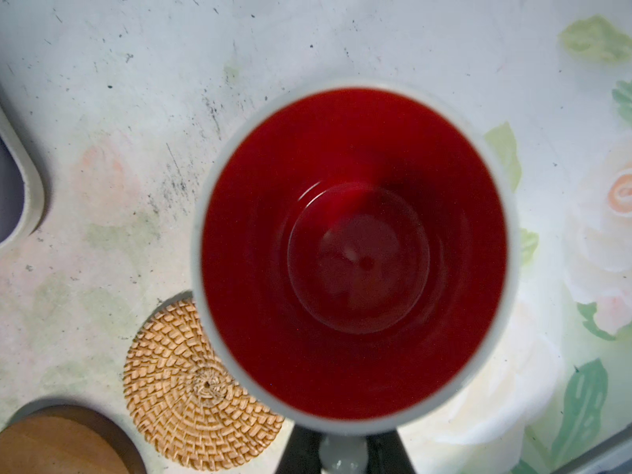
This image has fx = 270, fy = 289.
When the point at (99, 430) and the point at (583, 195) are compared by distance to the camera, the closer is the point at (583, 195).
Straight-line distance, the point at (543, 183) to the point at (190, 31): 22 centimetres.
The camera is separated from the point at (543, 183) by 15 centimetres.
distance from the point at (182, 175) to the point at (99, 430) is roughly 16 centimetres
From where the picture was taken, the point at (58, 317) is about 19 centimetres away.
